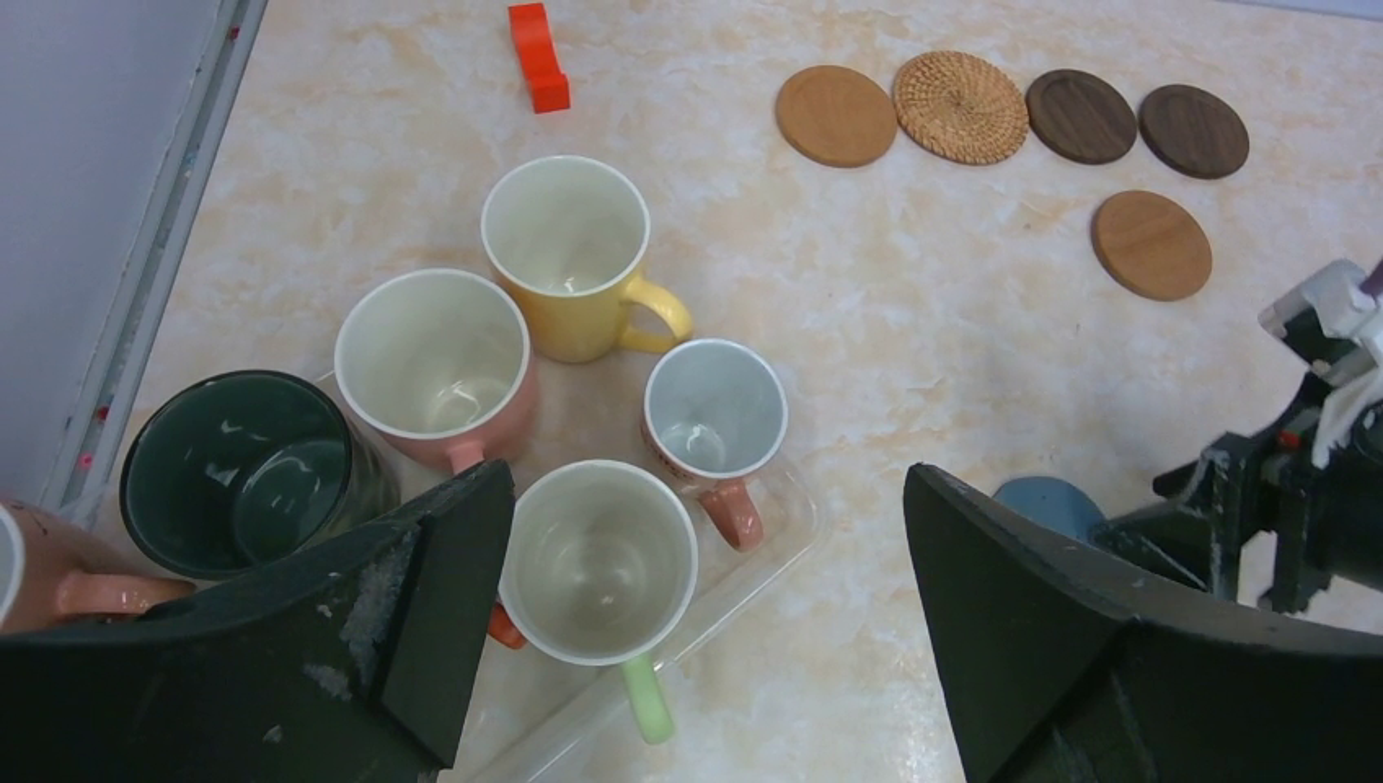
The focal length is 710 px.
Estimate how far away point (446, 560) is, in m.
0.112
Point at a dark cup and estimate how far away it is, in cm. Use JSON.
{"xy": [245, 473], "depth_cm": 35.2}
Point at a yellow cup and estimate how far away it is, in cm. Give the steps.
Location: (566, 253)
Opposite edges: (538, 158), (613, 347)
Size in pixels = sqrt((613 - 538)**2 + (347 - 158)**2) = 203 px
Physical size ~ 10.8 cm
Distance from the camera = focal length * physical size / size in pixels = 710 * 10.8 / 203 = 37.8 cm
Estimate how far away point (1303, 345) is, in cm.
28.9
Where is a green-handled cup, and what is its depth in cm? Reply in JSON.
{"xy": [596, 558], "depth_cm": 38.2}
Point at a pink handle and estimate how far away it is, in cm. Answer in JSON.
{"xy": [736, 514], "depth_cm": 33.1}
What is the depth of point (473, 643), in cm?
12.6
